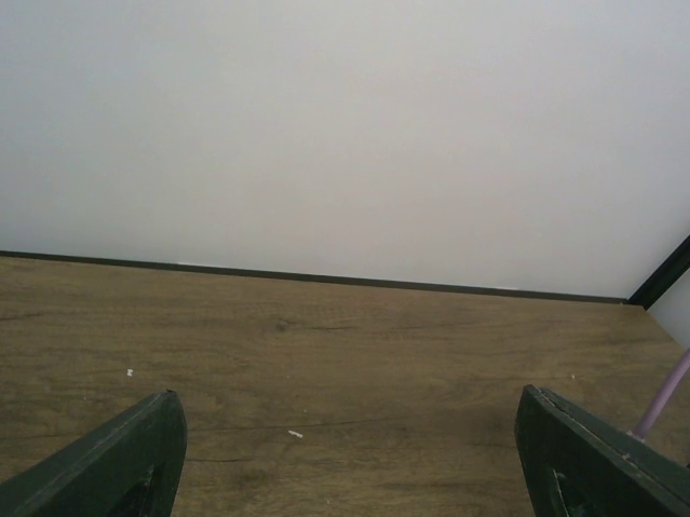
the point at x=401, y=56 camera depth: 48.1 cm.
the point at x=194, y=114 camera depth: 47.8 cm.
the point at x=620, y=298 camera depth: 88.1 cm.
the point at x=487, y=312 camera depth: 68.0 cm.
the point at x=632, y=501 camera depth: 5.7 cm.
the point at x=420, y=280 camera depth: 72.3 cm.
